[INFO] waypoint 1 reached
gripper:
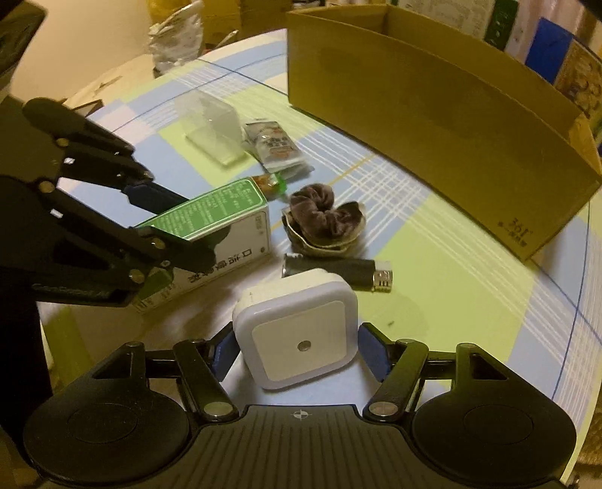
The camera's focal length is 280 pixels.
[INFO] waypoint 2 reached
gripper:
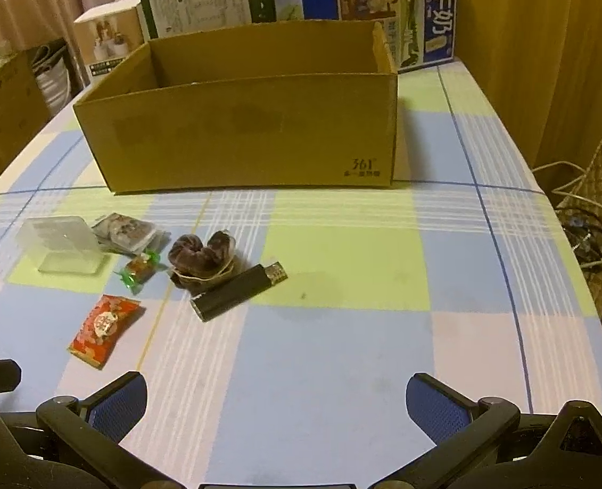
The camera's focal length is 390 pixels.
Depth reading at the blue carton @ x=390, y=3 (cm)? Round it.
54 centimeters

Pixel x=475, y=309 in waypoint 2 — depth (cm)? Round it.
30 centimeters

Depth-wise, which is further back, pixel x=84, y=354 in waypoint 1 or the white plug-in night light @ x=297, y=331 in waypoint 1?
pixel x=84, y=354 in waypoint 1

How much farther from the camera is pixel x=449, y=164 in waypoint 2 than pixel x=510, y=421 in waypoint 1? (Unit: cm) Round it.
40 centimeters

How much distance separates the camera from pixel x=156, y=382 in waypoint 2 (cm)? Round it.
27 centimeters

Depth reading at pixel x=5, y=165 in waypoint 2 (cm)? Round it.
105 centimeters

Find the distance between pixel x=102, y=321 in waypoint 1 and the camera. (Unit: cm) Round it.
18 centimeters

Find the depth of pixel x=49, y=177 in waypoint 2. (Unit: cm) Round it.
50 centimeters

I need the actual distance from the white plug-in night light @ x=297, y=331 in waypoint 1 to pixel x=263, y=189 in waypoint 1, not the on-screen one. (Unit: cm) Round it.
15 centimeters

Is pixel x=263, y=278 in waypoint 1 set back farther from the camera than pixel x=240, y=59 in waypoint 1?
no

